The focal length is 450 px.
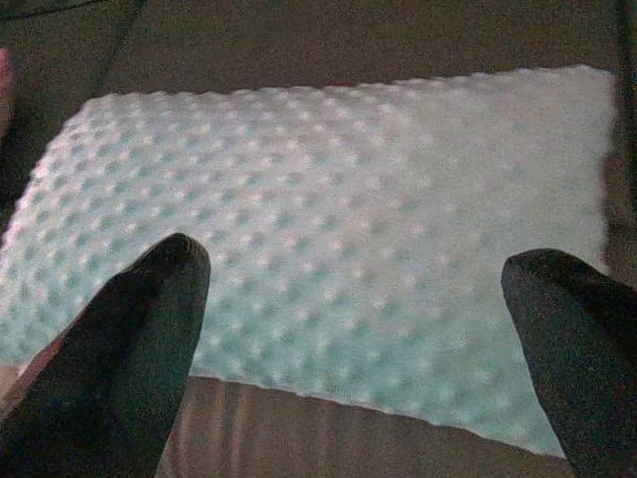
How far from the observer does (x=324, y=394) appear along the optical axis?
0.839 feet

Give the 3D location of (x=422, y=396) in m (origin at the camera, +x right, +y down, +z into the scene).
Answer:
(0.053, 0.080, 0.229)

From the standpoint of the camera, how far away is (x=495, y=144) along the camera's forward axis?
24.2cm

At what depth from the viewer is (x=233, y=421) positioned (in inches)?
12.41

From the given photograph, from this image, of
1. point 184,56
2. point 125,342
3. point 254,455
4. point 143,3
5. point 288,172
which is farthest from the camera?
point 143,3

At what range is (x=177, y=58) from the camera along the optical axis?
49.8 cm

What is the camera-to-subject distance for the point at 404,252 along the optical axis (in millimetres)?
229

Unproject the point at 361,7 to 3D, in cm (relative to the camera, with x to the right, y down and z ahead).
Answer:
(4.4, -23.8, 45.6)

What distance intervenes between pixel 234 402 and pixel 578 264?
277 millimetres

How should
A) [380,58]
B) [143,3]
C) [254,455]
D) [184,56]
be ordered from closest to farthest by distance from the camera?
[254,455]
[380,58]
[184,56]
[143,3]

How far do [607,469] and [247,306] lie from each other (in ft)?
0.662

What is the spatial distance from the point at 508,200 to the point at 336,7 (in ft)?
1.093

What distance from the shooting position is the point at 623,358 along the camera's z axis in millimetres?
63

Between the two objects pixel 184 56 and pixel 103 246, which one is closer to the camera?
pixel 103 246

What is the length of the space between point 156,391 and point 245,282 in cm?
18.3

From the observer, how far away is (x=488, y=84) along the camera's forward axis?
27.2 centimetres

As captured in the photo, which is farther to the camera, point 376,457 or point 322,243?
point 376,457

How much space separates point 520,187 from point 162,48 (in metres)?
0.448

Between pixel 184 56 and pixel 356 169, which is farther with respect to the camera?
pixel 184 56

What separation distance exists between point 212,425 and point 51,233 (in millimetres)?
173

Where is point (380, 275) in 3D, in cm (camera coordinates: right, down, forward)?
(3.2, 1.9, 23.0)

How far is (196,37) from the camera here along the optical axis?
19.83 inches

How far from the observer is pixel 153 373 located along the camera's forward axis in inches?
2.71
